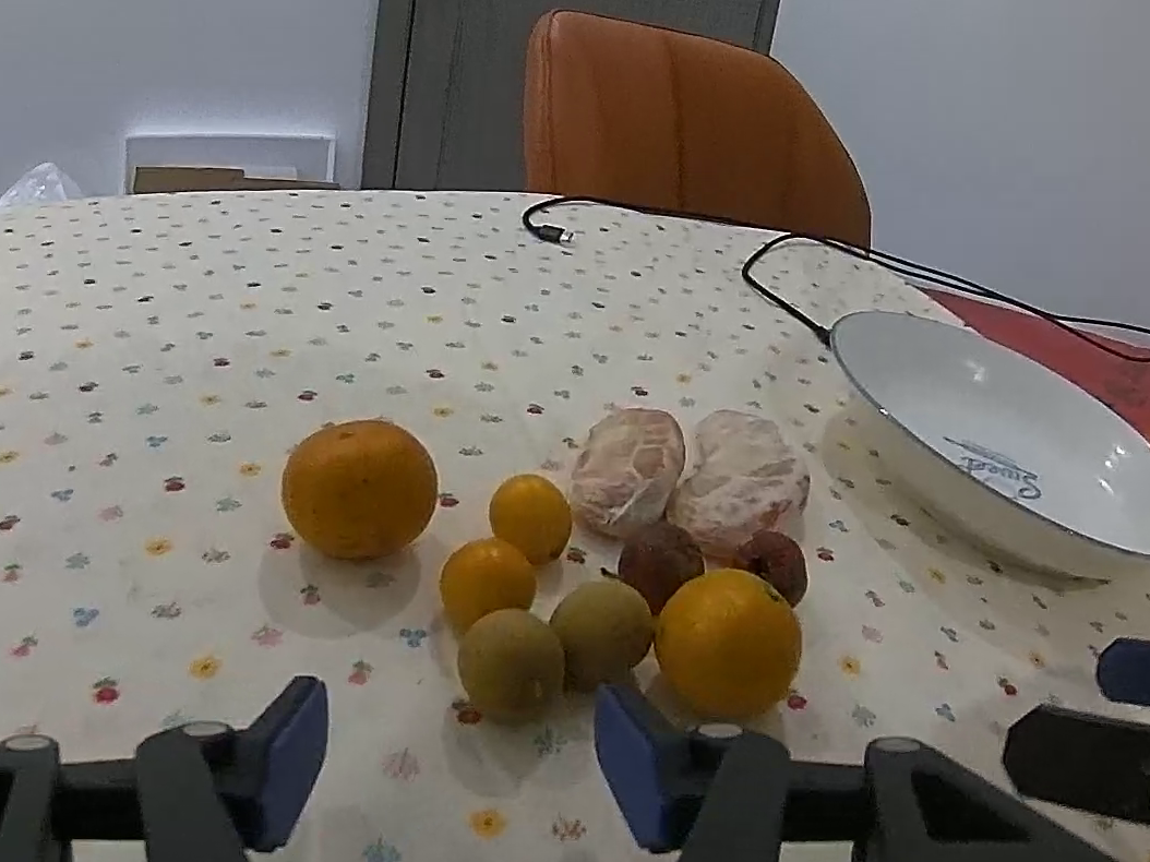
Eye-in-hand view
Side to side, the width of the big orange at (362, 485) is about 4.4 cm.
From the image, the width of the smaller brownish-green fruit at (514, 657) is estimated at 2.5 cm.
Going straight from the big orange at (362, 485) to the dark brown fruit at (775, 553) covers 12.2 cm.
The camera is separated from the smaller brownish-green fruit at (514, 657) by 18.5 cm.
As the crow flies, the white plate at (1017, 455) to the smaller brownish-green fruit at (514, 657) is 32.5 cm.
